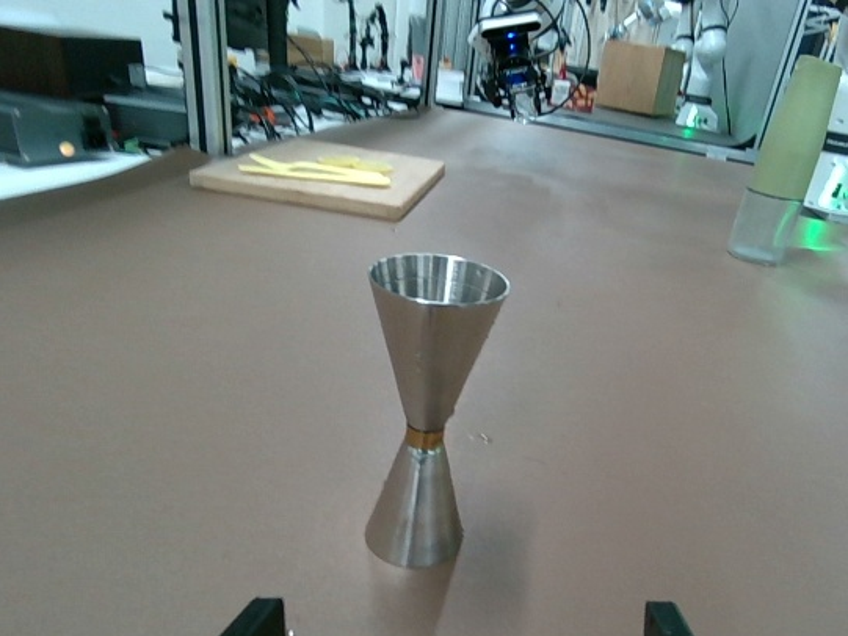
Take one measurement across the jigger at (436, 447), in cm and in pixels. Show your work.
True size ≈ 12.0 cm
Edge pixels: (434, 563), (440, 256)
Size in pixels = sqrt((440 - 434)^2 + (563 - 256)^2) = 307 px
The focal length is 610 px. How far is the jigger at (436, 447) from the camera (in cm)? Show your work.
Depth = focal length * true size / size in pixels = 610 * 12.0 / 307 = 23.8 cm
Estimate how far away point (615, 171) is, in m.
1.279
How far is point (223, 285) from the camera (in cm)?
45.2
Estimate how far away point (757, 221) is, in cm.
74.6
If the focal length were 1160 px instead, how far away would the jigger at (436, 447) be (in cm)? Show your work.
Depth = focal length * true size / size in pixels = 1160 * 12.0 / 307 = 45.3 cm
